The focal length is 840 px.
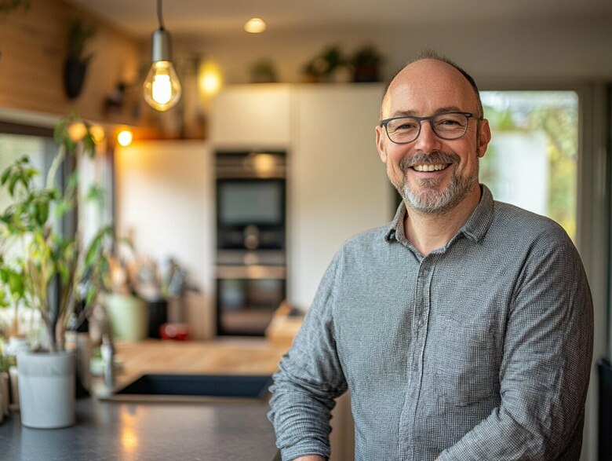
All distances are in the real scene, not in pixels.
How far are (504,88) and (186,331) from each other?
102 inches

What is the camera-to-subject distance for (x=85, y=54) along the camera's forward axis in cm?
440

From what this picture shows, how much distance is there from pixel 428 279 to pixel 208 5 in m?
3.19

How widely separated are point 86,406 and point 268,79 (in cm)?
303

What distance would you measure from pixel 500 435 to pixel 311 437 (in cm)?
44

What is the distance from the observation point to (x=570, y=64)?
212 inches

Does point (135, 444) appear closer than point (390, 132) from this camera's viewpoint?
No

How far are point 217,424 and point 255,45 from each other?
3.50m

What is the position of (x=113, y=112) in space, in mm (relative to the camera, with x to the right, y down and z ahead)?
(-1068, -653, 4664)

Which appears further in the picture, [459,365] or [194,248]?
[194,248]

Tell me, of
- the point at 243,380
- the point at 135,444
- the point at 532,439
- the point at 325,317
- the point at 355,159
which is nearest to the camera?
the point at 532,439

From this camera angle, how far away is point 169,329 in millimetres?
5039

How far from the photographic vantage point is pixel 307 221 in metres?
5.22

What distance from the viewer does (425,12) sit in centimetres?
487

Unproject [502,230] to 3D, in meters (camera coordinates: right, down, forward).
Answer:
(0.39, 0.00, 1.66)

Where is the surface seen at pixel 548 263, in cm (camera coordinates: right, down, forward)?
(45, 6, 156)

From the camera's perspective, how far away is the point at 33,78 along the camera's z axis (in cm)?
370

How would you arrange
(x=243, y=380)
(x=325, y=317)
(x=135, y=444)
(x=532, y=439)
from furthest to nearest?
(x=243, y=380)
(x=135, y=444)
(x=325, y=317)
(x=532, y=439)

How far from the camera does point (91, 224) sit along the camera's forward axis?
522 centimetres

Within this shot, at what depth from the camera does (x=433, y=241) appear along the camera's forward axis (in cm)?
174

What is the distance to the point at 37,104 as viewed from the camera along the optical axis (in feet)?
12.3

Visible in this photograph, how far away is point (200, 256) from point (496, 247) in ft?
12.6

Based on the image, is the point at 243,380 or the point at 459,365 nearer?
the point at 459,365
